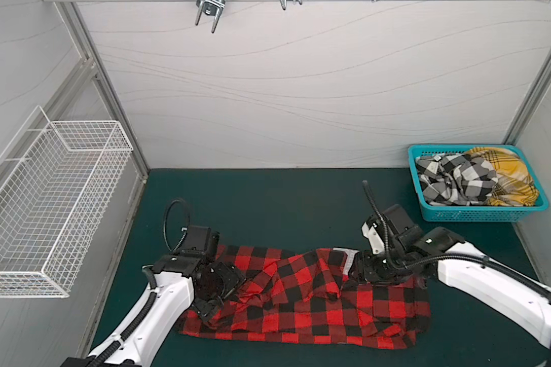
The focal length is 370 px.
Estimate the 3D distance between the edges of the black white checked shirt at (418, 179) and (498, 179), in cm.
21.8
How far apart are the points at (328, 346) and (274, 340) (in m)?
0.126
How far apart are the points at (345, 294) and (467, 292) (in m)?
0.412
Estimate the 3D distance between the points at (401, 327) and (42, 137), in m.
0.880
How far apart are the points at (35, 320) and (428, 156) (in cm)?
109.8
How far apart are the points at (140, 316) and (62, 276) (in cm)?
19.6
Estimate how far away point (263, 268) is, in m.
0.974
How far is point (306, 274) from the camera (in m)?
0.954
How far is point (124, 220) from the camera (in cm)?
117.2
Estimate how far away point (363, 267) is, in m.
0.749
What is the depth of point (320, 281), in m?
0.924
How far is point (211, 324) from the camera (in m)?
0.884
